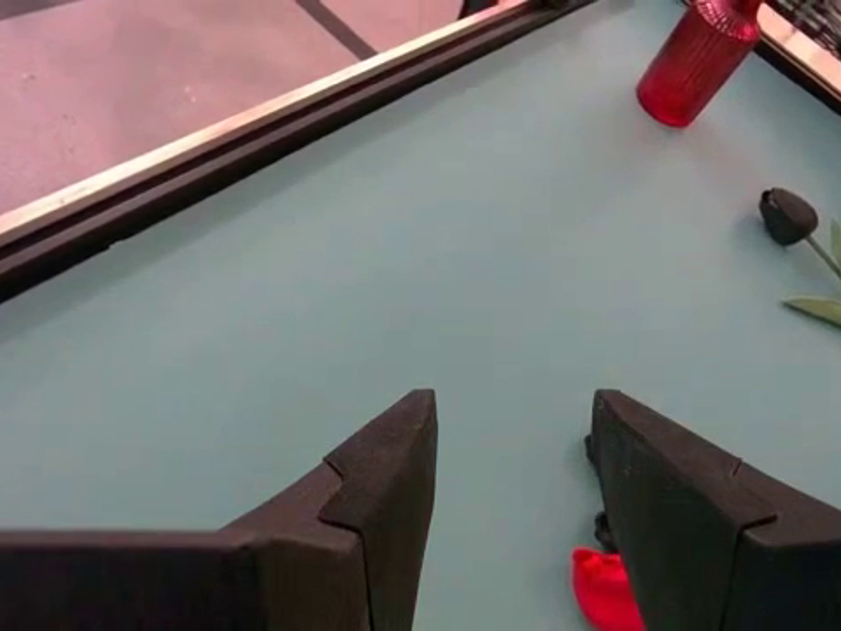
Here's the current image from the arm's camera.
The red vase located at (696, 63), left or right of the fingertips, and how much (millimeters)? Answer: 166mm right
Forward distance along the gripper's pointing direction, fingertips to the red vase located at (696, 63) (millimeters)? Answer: 388mm
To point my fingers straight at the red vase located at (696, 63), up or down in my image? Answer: up
